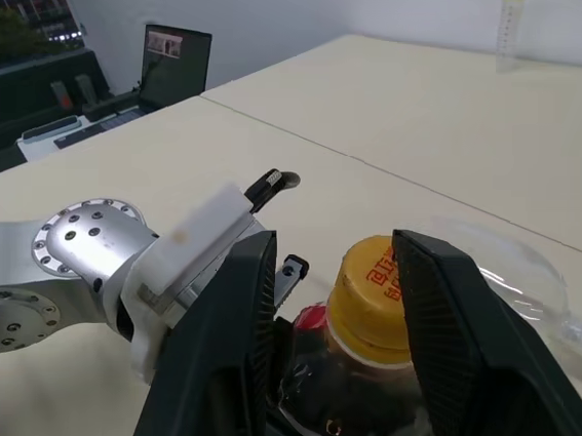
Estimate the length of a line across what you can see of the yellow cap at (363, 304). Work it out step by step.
Physical size: about 3.1 cm
Opposite edges: (355, 244), (372, 366)
Apparent size = sqrt((372 - 355)^2 + (366 - 244)^2) = 123 px
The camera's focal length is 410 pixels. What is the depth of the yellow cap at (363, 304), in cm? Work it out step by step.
Depth = focal length * physical size / apparent size = 410 * 3.1 / 123 = 10.3 cm
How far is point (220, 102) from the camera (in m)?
0.656
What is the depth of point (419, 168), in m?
0.418
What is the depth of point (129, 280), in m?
0.137
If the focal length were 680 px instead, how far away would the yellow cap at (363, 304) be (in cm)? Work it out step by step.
Depth = focal length * physical size / apparent size = 680 * 3.1 / 123 = 17.1 cm
